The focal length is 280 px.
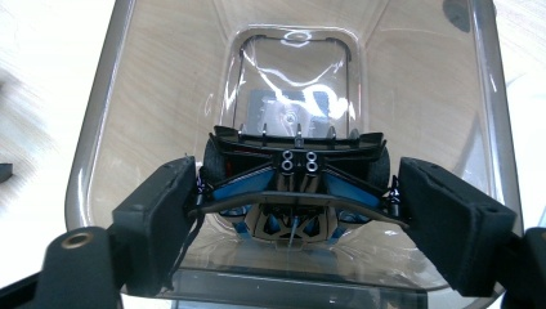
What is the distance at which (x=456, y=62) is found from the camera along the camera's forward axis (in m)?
0.257

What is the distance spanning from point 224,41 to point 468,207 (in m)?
0.255

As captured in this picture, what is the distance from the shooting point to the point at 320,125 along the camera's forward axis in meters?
0.245

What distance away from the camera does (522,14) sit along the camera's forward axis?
268 millimetres

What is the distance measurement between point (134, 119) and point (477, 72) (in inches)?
12.40

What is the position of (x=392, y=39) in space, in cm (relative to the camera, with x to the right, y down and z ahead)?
(11.5, -11.1, 26.5)

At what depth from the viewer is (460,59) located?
0.257m

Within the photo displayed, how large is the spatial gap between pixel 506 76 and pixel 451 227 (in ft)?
0.860

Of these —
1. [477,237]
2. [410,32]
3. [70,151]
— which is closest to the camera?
[477,237]

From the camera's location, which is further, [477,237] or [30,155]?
[30,155]

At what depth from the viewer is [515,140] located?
0.232 m

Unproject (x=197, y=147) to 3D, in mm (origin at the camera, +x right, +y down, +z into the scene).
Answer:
(-64, -7, 243)

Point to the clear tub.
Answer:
(103, 129)

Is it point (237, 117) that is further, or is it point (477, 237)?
point (237, 117)

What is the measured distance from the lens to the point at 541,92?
23.7 cm

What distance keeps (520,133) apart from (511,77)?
0.055 meters

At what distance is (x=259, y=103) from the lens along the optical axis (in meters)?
0.252

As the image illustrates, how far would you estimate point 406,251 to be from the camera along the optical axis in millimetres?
214
